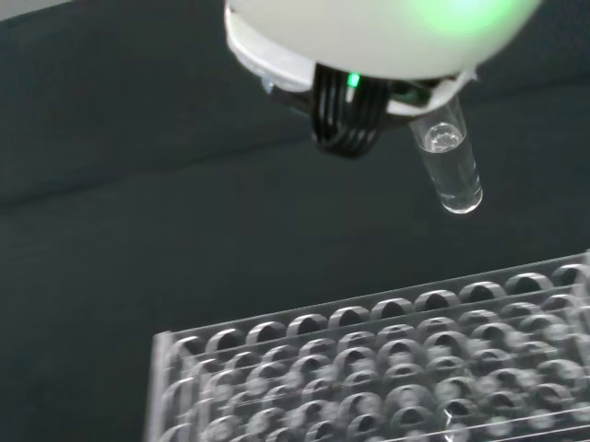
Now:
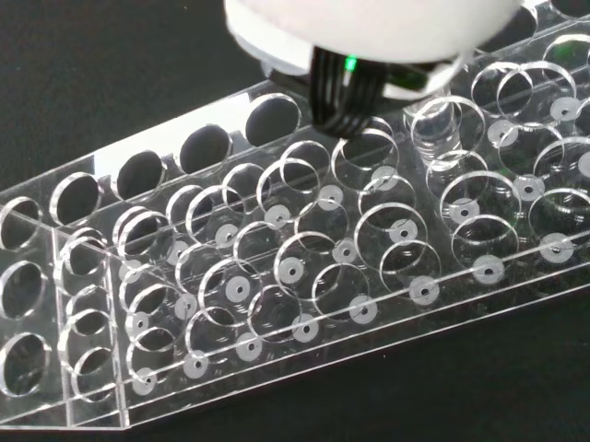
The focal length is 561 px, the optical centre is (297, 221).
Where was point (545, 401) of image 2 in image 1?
out of view
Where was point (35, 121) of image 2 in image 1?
[165, 272]
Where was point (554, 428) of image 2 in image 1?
out of view
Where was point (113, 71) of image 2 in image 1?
[226, 250]
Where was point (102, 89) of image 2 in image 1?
[217, 260]
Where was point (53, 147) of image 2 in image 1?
[176, 294]
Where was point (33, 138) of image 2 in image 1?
[162, 284]
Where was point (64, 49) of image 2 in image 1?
[193, 227]
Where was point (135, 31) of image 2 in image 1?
[245, 226]
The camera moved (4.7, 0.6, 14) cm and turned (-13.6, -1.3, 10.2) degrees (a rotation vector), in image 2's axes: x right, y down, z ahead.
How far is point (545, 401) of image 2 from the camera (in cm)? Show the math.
In image 1: out of view, so can't triangulate
Depth ≈ 19.0 cm
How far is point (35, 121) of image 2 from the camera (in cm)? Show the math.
In image 1: (165, 272)
Lens distortion: small
Without the rotation = (165, 272) rotated by (13.6, 1.3, -10.2) degrees = (177, 160)
Parallax in x = 177 − 35 = 142 px
Pixels from centre = 177 − 297 = -120 px
Depth = (focal length × move right − pixels from centre × move ahead) / parallax = (561 × 4.7 − (-120) × 14) / 142 = (2636.7 − (-1680)) / 142 = 4316.7 / 142 = 30.4 cm
